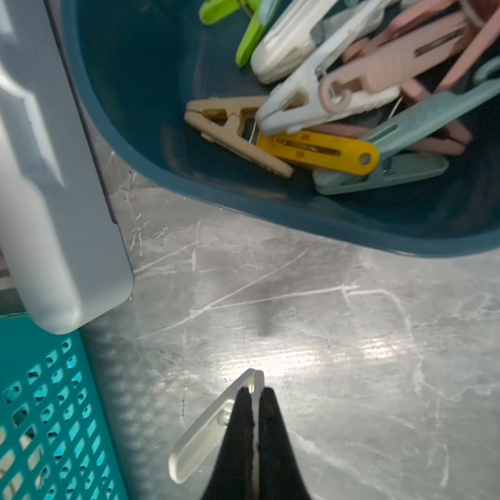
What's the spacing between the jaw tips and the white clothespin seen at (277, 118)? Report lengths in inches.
3.9 in
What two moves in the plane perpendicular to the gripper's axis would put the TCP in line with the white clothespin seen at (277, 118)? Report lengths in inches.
right: 0.3 in, up: 3.1 in
